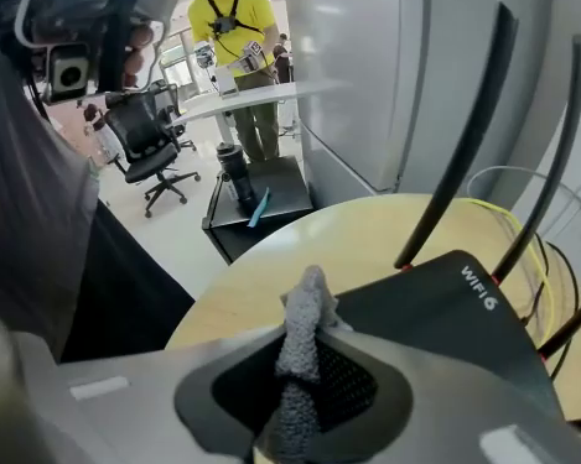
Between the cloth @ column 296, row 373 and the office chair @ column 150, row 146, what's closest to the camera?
The cloth
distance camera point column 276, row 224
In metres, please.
0.625 m
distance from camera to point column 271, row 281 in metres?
0.190 m
